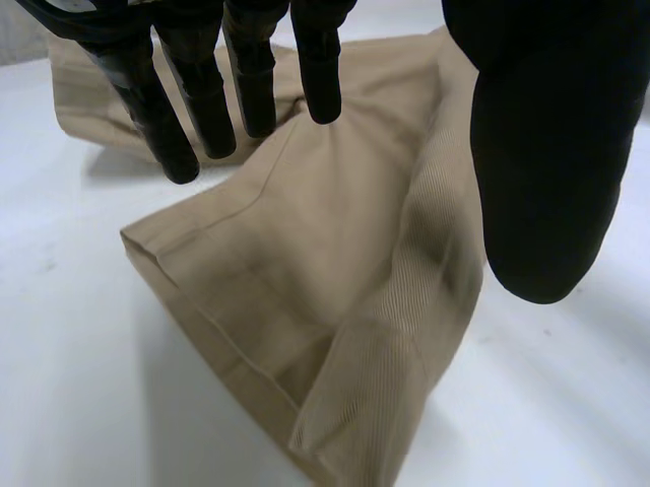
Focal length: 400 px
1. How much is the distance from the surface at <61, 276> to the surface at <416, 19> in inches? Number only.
24.1
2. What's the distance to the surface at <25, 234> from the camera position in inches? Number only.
12.7
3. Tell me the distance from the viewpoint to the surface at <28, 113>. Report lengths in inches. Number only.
17.8
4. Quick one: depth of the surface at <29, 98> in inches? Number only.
19.2
